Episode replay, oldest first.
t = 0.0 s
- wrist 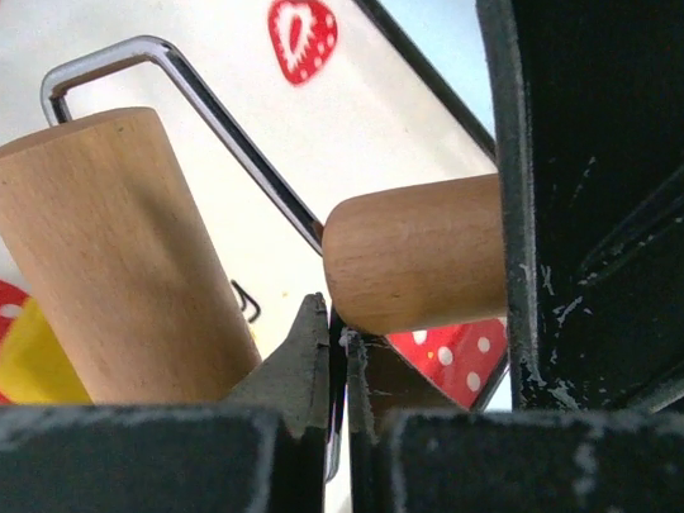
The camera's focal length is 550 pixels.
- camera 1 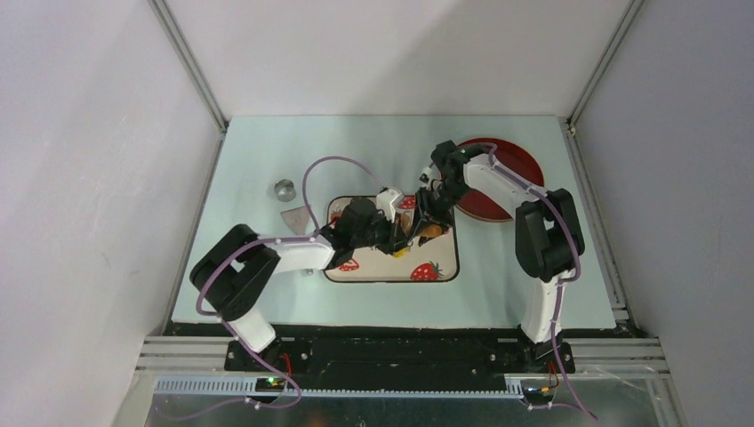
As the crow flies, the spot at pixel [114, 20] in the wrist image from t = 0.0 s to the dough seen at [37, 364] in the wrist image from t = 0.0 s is 12.0 centimeters.
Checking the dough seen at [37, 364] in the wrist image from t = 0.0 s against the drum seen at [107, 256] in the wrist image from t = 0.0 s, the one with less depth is the drum.
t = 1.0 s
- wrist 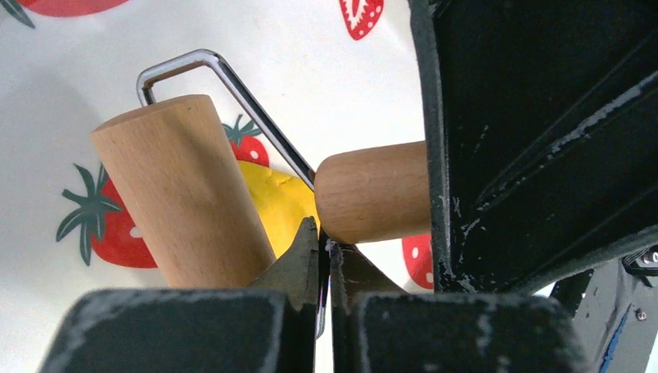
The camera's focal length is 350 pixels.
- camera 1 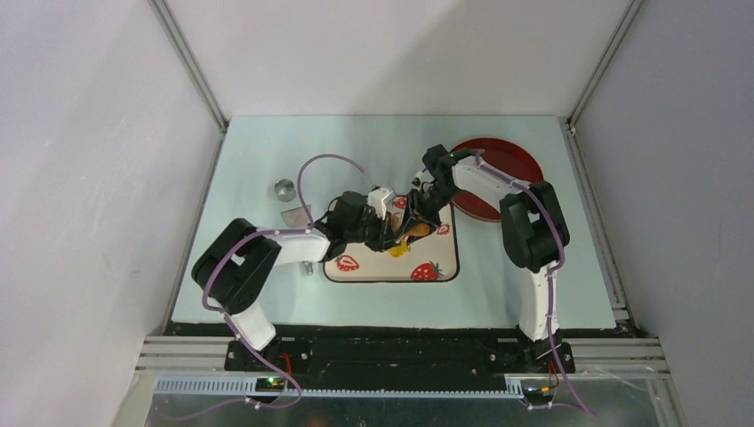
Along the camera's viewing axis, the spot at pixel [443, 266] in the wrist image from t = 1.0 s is 8.8 centimeters out.
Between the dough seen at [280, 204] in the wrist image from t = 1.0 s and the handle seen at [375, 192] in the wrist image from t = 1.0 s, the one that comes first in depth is the handle.
